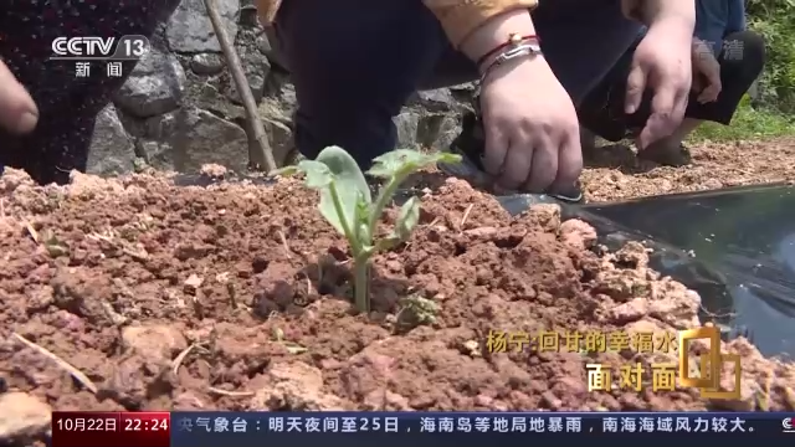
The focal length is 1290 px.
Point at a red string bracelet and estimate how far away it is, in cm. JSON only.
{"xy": [509, 42], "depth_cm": 116.3}
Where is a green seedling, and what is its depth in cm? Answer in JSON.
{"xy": [360, 203], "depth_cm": 97.8}
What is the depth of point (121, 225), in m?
1.063
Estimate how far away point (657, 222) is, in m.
1.176
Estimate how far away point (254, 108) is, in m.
1.217
